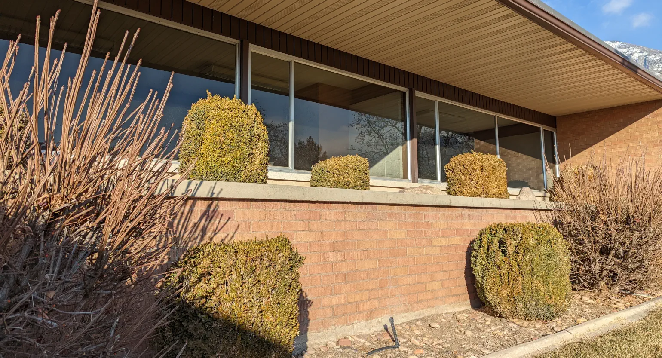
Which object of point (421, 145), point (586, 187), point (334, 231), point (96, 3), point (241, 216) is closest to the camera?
point (96, 3)

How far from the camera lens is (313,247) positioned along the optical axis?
15.1 feet

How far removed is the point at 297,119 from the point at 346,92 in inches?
52.3

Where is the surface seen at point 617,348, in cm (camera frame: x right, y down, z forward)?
(280, 166, 436)

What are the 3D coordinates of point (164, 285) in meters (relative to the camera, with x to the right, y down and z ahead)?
(-1.14, 0.73, 3.04)

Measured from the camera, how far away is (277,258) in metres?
3.50

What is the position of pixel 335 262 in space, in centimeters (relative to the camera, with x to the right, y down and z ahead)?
(4, 90, 479)

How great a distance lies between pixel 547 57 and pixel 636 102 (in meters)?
4.85

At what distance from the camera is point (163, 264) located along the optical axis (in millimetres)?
3441

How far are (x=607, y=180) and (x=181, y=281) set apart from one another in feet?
21.5

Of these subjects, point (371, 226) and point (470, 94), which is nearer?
point (371, 226)

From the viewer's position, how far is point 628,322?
215 inches

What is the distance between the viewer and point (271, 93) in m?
7.05

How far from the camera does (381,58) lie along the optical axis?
8164 mm

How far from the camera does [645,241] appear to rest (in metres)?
6.73

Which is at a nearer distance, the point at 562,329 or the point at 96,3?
the point at 96,3

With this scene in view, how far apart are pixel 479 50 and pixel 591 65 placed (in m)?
2.32

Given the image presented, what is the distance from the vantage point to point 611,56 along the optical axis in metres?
7.67

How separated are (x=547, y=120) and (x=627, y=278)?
6877 millimetres

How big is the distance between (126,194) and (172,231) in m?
1.39

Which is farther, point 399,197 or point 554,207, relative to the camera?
point 554,207

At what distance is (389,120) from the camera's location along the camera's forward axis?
29.0 feet

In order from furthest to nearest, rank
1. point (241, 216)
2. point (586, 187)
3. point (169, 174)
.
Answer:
point (586, 187), point (241, 216), point (169, 174)
